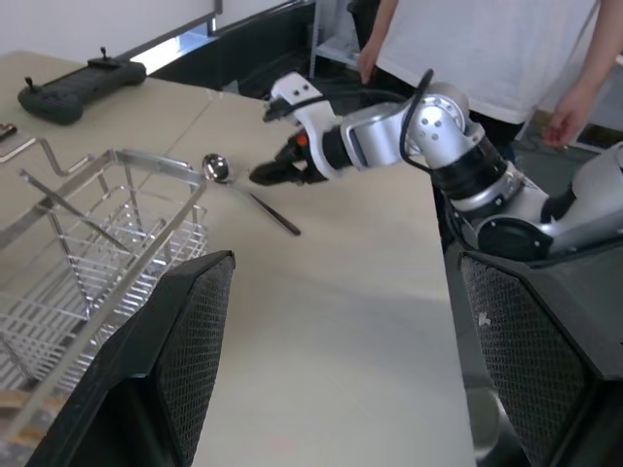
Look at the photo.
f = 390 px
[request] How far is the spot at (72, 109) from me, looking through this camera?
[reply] 0.555 m.
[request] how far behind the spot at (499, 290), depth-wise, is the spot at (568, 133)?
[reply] 0.734 m.
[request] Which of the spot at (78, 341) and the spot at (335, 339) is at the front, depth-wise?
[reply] The spot at (78, 341).
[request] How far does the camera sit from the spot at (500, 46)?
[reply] 0.802 m.
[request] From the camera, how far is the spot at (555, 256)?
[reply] 0.334 m.
